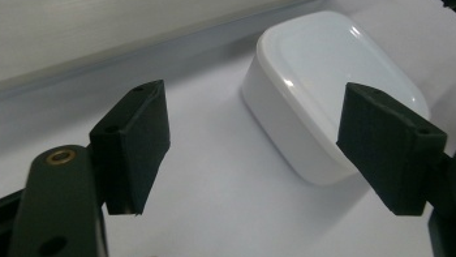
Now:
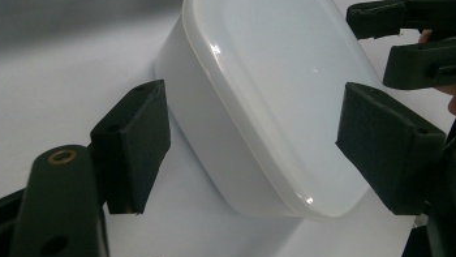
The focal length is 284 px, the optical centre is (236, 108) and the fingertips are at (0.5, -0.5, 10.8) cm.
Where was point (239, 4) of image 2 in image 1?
[292, 41]
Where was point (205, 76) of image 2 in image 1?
[277, 91]
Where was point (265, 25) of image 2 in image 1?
[311, 51]
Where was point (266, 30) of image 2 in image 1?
[312, 55]
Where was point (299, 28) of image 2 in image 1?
[337, 51]
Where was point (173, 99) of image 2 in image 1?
[256, 109]
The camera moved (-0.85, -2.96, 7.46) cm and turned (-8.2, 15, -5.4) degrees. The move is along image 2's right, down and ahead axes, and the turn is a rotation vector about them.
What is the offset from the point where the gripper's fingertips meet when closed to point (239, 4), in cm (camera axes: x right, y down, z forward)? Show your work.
Match in image 1: (292, 41)
Lens distortion: small
Without the rotation = (292, 41) rotated by (8.2, -15, 5.4) degrees = (226, 0)
Disparity in x = 226 − 239 = -13 px
Pixels from centre = 226 − 236 = -10 px
Depth = (focal length × move right − pixels from centre × move ahead) ÷ disparity = (284 × (-0.85) − (-10) × 7.46) ÷ (-13) = (-241.4 − (-74.6)) ÷ (-13) = -166.8 ÷ (-13) = 12.8 cm
Right of the camera = (x − centre x) × depth ÷ focal length = (239 − 236) × 12.8 ÷ 284 = 0.1 cm
Down from the camera = (y − centre y) × depth ÷ focal length = (4 − 108) × 12.8 ÷ 284 = -4.7 cm
From the fingertips = (right, down, depth) − fingertips = (0.1, -4.7, 12.8) − (0.5, -0.5, 10.8) = (-0.4, -4.2, 2.0) cm
Between the fingers? no
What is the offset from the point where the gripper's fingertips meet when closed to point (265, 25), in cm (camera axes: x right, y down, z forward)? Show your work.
Match in image 1: (311, 51)
Lens distortion: small, but there's too little parallax to triangulate reliably
Depth by eye ≈ 13.5 cm
Right of the camera = (x − centre x) × depth ÷ focal length = (265 − 236) × 13.5 ÷ 284 = 1.4 cm
Down from the camera = (y − centre y) × depth ÷ focal length = (25 − 108) × 13.5 ÷ 284 = -3.9 cm
From the fingertips = (right, down, depth) − fingertips = (1.4, -3.9, 13.5) − (0.5, -0.5, 10.8) = (0.9, -3.4, 2.7) cm
Between the fingers? no
